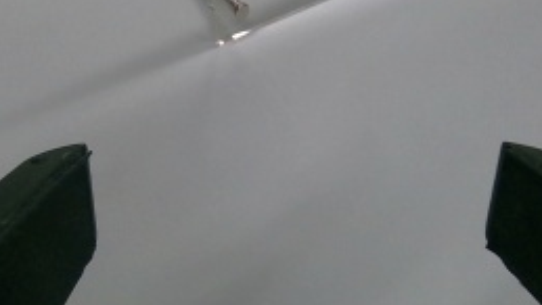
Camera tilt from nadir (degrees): 34
